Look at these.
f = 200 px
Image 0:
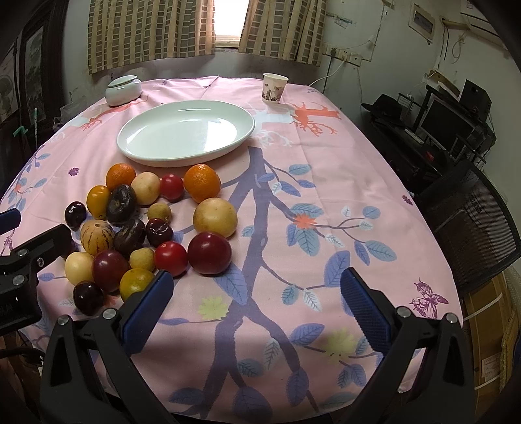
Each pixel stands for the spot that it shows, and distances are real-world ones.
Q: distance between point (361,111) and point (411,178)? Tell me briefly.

Estimated: 71 centimetres.

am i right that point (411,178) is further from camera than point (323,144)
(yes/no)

Yes

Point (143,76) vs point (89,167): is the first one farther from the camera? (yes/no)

Yes

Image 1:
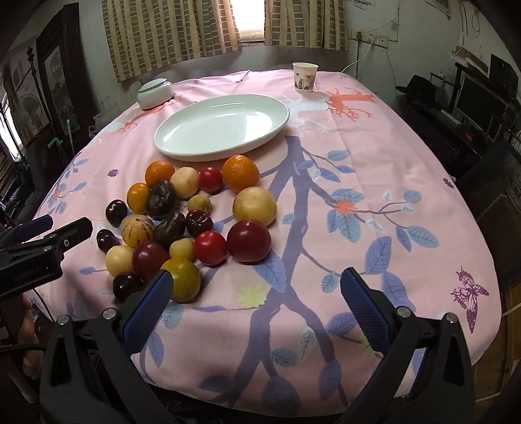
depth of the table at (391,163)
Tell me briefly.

It's roughly 25 centimetres from the lens.

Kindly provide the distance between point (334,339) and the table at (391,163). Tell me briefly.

Close to 26 centimetres.

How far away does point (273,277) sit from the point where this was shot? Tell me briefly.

I'd estimate 17 centimetres.

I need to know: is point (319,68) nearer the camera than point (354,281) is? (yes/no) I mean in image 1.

No

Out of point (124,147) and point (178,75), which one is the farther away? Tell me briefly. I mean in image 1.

Point (178,75).

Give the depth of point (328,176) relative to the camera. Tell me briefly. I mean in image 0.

Point (328,176) sits about 30 centimetres away.

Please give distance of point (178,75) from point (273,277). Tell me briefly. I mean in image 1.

It comes to 143 centimetres.

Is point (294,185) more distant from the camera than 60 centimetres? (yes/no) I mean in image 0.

No

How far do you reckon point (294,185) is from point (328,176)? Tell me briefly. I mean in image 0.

It comes to 7 centimetres.

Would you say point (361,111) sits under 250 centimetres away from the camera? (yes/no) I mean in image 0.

Yes

